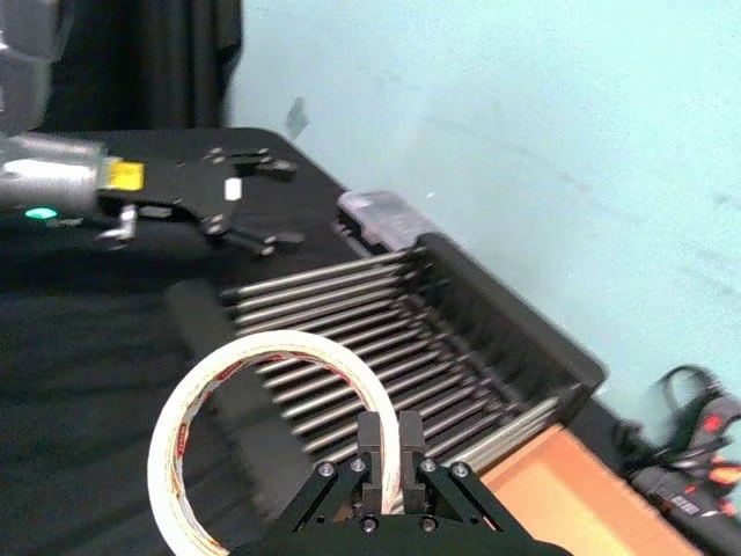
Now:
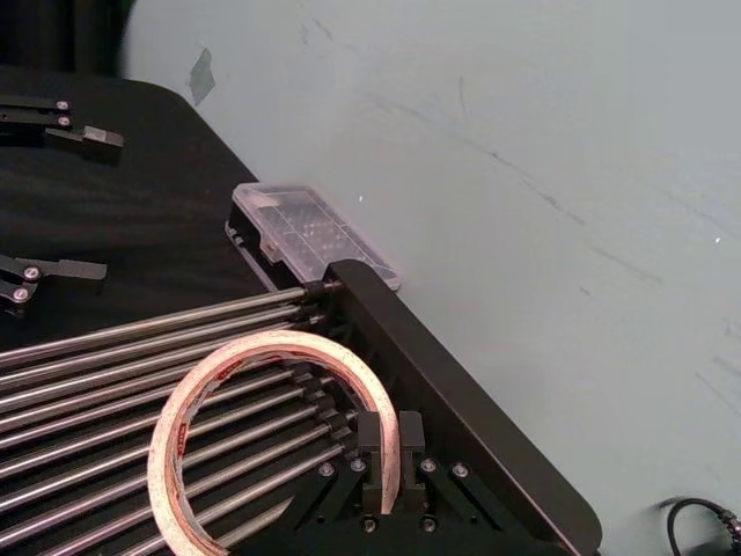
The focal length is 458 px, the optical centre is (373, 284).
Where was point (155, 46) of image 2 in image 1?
[255, 98]
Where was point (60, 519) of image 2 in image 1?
[284, 379]
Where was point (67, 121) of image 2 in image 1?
[267, 159]
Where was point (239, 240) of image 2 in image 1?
[347, 232]
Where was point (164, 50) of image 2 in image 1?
[264, 100]
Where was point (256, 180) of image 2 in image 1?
[349, 189]
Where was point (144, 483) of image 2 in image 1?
[322, 367]
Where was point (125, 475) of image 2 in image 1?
[310, 364]
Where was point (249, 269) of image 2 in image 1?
[354, 252]
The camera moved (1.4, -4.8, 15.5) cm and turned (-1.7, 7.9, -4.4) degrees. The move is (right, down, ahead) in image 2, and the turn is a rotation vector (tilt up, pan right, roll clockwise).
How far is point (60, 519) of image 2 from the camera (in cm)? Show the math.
Same point in image 1: (284, 379)
Lens distortion: small
Corrected for the turn = (284, 379) rotated by (1.7, -7.9, 4.4) degrees = (210, 358)
Parallax in y = 358 - 519 = -161 px
Pixels from centre = 358 - 284 = 74 px
Depth = (focal length * move down - pixels from centre * move ahead) / parallax = (458 * (-4.8) - 74 * 15.5) / (-161) = (-2198.4 - 1147) / (-161) = -3345.4 / (-161) = 20.8 cm
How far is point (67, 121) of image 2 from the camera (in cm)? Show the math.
Same point in image 1: (267, 159)
Lens distortion: small
Corrected for the turn = (267, 159) rotated by (1.7, -7.9, 4.4) degrees = (208, 128)
Parallax in x = 208 - 67 = 141 px
Pixels from centre = 208 - 373 = -165 px
Depth = (focal length * move right - pixels from centre * move ahead) / parallax = (458 * 1.4 - (-165) * 15.5) / 141 = (641.2 - (-2557.5)) / 141 = 3198.7 / 141 = 22.7 cm
